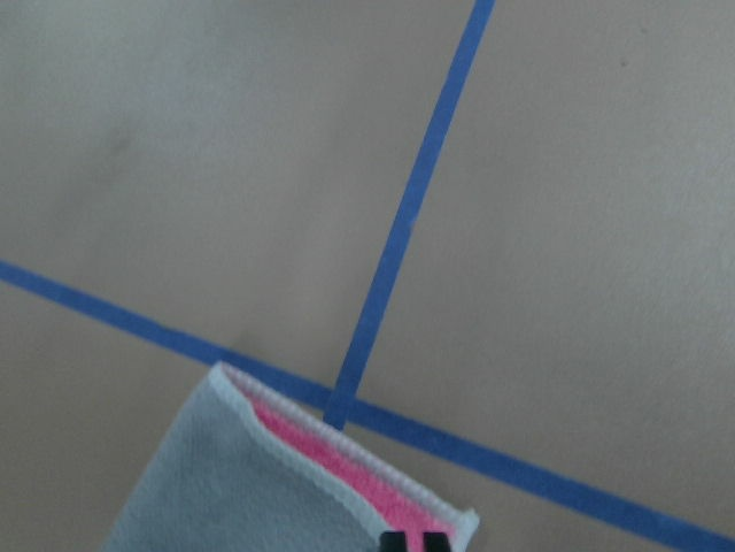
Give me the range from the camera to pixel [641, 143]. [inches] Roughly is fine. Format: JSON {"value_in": 9}
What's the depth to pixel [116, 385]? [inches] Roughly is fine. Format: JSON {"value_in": 10}
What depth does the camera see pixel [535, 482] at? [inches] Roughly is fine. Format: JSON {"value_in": 8}
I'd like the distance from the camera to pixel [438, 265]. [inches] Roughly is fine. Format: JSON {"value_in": 9}
